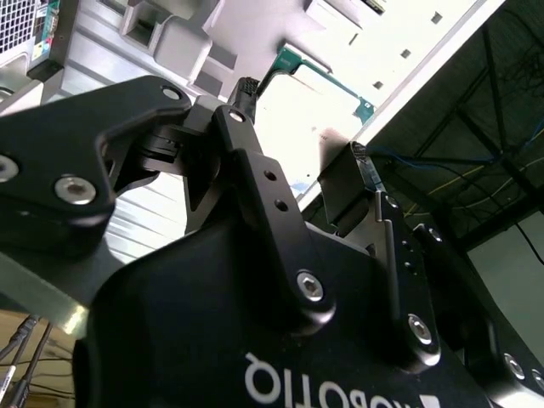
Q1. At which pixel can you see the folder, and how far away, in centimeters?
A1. I can't spot any folder.

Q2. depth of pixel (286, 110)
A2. about 14.4cm

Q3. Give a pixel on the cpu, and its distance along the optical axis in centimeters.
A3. (319, 106), 14.6cm

